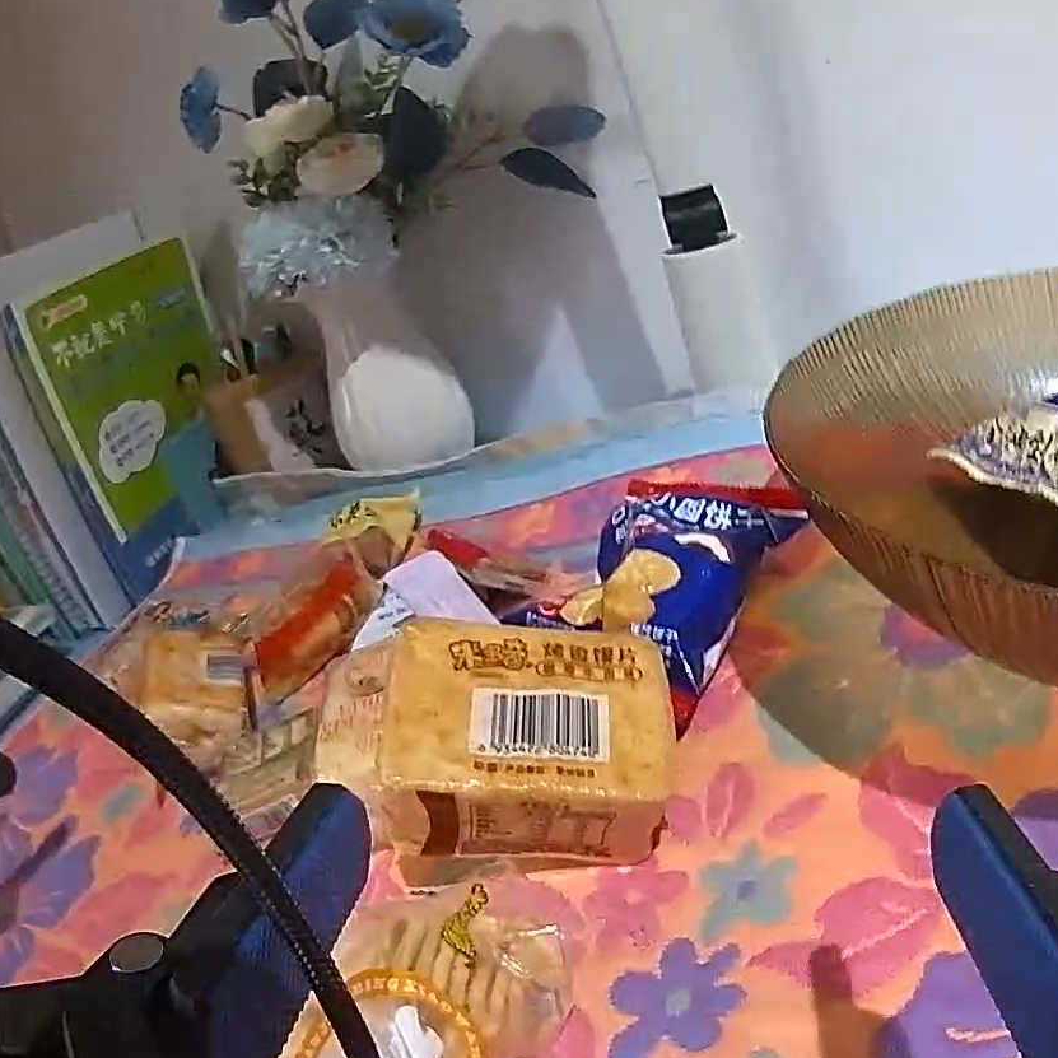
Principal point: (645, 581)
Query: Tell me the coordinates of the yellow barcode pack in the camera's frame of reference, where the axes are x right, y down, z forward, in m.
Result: (-0.040, 0.041, 0.191)
